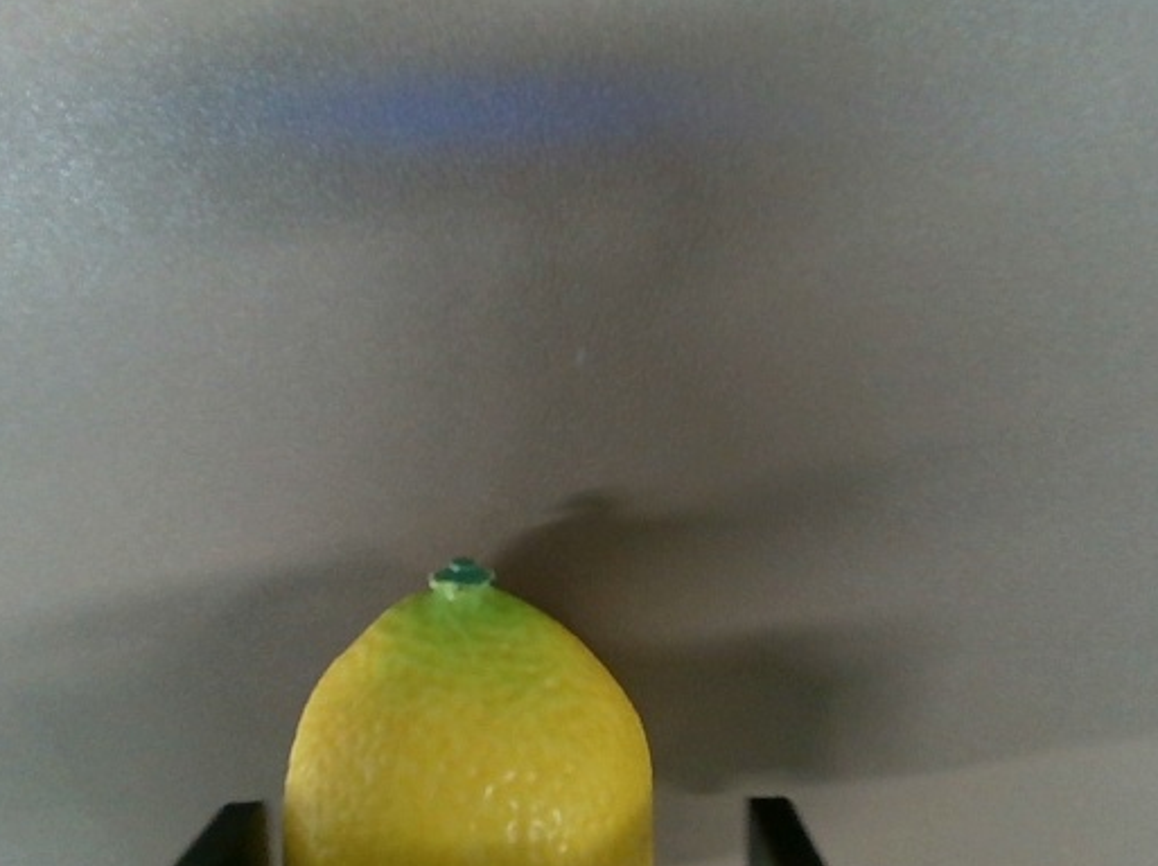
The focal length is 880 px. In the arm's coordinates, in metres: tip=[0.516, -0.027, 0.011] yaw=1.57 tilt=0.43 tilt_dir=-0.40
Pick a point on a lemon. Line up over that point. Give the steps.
Lemon: pixel (468, 813)
Spot straight below the gripper: (532, 738)
Error right in the picture ≈ 0.003 m
Error up in the picture ≈ 0.035 m (as if seen from straight overhead; perspective puts the point's pixel below the landing spot)
Picture right, in the arm's axes = (cos(yaw), sin(yaw)) = (cos(1.57), sin(1.57)) = (0.001, 1.000)
Picture up, in the arm's axes = (-sin(yaw), cos(yaw)) = (-1.000, 0.001)
Move = error right × picture right + error up × picture up = 0.003 × (0.001, 1.000) + 0.035 × (-1.000, 0.001) = (-0.035, 0.003) m
Goal = tip + move = (0.516, -0.027) + (-0.035, 0.003) = (0.481, -0.024) m
Length of the move = √((-0.035)² + 0.003²) = 0.035 m
Lined up already (within 0.02 m)? 0.035 ≥ 0.02, so no
